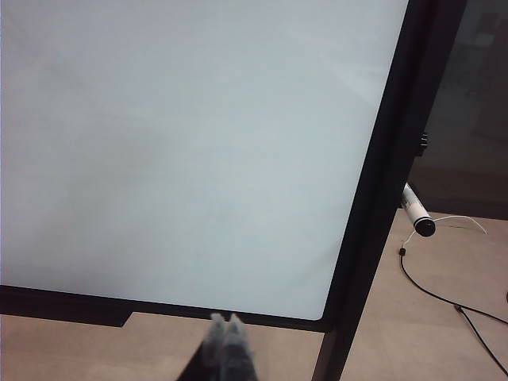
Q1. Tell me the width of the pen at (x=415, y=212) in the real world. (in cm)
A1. 1.6 cm

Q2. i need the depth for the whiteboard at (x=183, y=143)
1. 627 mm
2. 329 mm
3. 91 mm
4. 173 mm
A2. 2. 329 mm

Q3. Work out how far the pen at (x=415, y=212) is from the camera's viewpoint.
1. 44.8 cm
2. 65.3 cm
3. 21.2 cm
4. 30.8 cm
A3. 4. 30.8 cm

